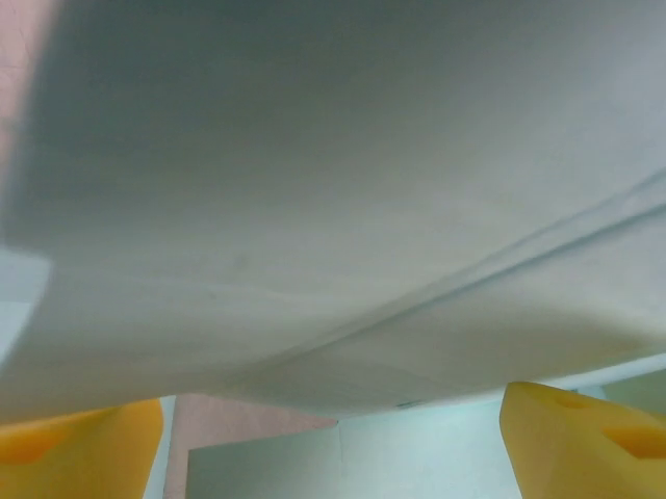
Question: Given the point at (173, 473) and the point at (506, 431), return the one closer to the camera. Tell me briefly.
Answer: Closer: the point at (506, 431)

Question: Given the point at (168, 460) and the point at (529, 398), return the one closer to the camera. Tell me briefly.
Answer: Closer: the point at (529, 398)

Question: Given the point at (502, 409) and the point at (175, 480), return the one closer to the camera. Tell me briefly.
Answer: Closer: the point at (502, 409)

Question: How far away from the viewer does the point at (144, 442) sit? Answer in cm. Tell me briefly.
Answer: Maybe 8.6 cm.

